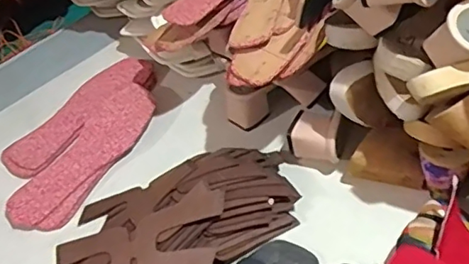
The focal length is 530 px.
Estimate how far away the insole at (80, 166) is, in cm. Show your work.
Opposite edges: (152, 94), (18, 229)
Actual size ≈ 25.8 cm
Size in the image = √((152 - 18)² + (229 - 94)²) = 190 px
Distance from the camera = focal length × actual size / size in the image = 530 × 25.8 / 190 = 72.0 cm
